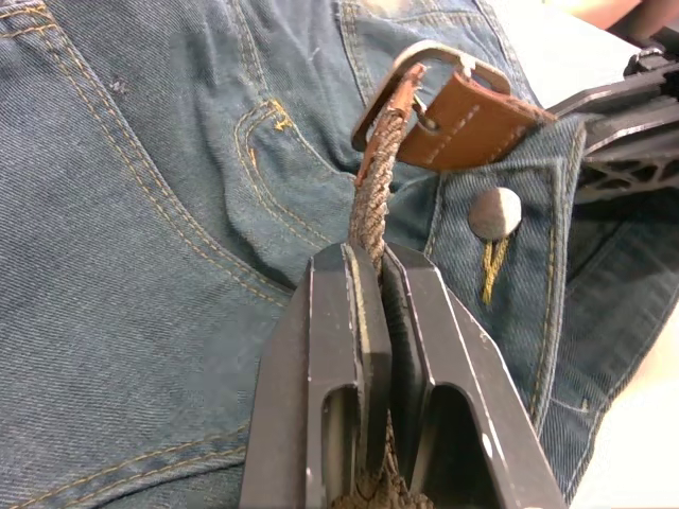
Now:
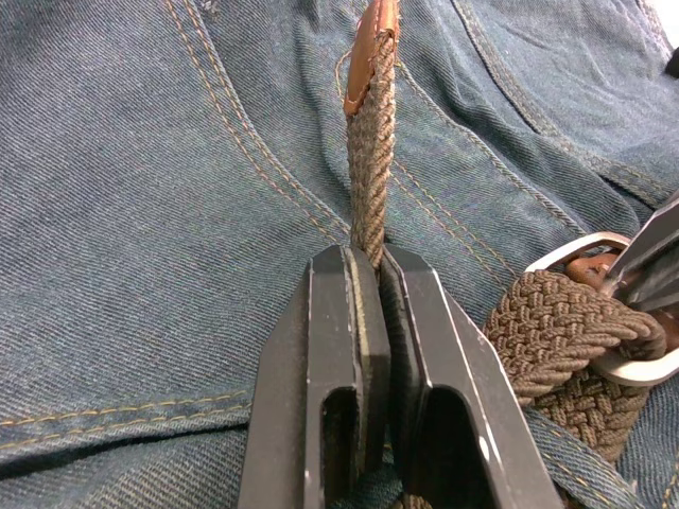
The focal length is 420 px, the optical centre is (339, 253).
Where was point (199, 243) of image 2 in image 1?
[142, 316]
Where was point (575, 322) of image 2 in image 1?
hidden
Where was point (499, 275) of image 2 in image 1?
hidden
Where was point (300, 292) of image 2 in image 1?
on the gripper
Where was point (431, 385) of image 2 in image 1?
on the gripper
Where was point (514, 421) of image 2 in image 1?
on the gripper
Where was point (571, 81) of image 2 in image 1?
hidden
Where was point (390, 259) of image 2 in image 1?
on the gripper
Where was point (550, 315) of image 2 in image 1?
hidden
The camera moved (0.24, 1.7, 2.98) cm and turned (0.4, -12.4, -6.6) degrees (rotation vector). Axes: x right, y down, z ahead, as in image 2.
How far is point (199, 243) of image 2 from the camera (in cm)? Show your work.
Match in image 1: (142, 316)
Lens distortion: small
Corrected for the turn = (142, 316) rotated by (-0.4, 12.4, 6.6) degrees = (238, 298)
Disparity in y = 298 - 243 = 55 px
Pixels from centre = 298 - 253 = 45 px
Depth = (focal length * move down - pixels from centre * move ahead) / disparity = (420 * 1.7 - 45 * 2.98) / 55 = (714 - 134.1) / 55 = 579.9 / 55 = 10.5 cm
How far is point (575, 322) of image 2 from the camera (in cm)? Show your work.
Match in image 1: hidden, so can't triangulate
Estimated depth ~ 8.5 cm
